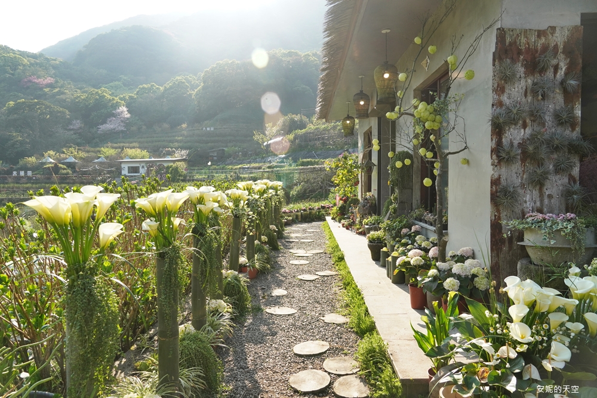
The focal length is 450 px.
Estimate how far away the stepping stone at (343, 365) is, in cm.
315.1
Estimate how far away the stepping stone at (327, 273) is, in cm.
621.5
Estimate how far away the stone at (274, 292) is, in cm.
522.6
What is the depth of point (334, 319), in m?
4.196
